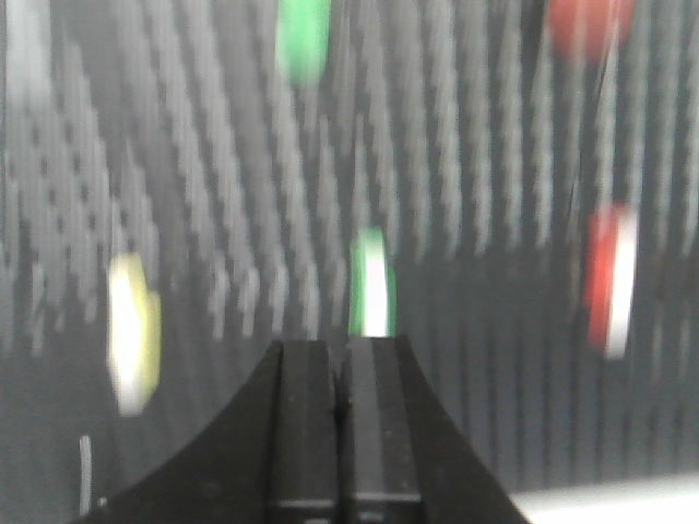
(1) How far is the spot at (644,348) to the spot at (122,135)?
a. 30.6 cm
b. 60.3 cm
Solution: a
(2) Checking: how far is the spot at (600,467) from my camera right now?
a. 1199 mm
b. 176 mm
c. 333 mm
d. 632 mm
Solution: c
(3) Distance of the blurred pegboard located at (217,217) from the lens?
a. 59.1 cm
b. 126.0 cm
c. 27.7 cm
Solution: c
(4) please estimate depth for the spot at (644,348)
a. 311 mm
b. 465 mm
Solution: a
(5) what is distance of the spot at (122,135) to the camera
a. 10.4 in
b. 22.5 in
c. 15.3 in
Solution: a
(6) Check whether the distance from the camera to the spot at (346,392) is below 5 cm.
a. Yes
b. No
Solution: b
